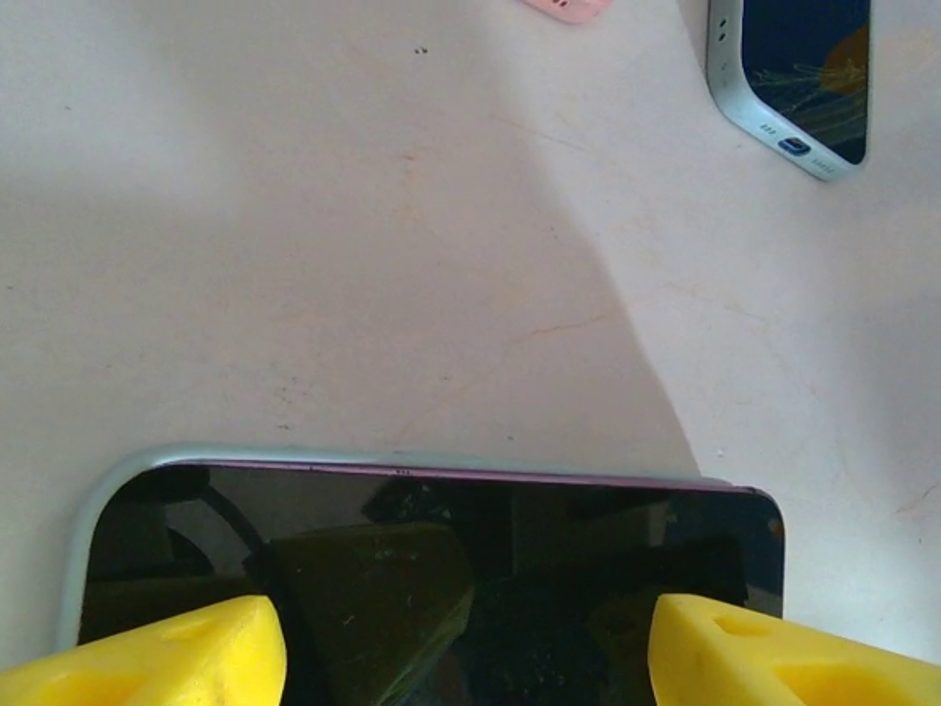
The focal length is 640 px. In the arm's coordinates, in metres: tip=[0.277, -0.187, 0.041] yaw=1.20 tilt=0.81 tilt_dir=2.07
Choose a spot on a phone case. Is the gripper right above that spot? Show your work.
Phone case: pixel (82, 540)
Going straight down, the gripper lands at: (378, 601)
Offset right in the picture ≈ -0.047 m
Offset up in the picture ≈ 0.014 m
Picture right, in the arm's axes = (cos(yaw), sin(yaw)) = (cos(1.20), sin(1.20)) = (0.362, 0.932)
Picture up, in the arm's axes = (-sin(yaw), cos(yaw)) = (-0.932, 0.362)
Move = offset right × picture right + offset up × picture up = -0.047 × (0.362, 0.932) + 0.014 × (-0.932, 0.362) = (-0.030, -0.039) m
New position = tip + move = (0.277, -0.187) + (-0.030, -0.039) = (0.247, -0.226) m
Distance to move = √((-0.030)² + (-0.039)²) = 0.049 m
Lined up (within 0.02 m)? 0.049 ≥ 0.02, so no
